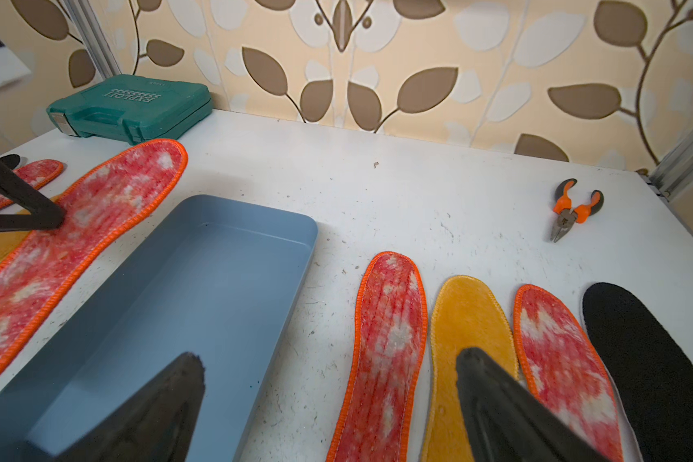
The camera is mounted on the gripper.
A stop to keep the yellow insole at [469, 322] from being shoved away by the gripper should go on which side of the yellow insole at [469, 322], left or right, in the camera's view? right
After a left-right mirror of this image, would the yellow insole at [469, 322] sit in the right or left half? left
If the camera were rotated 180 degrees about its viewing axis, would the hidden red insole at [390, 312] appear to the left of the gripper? yes
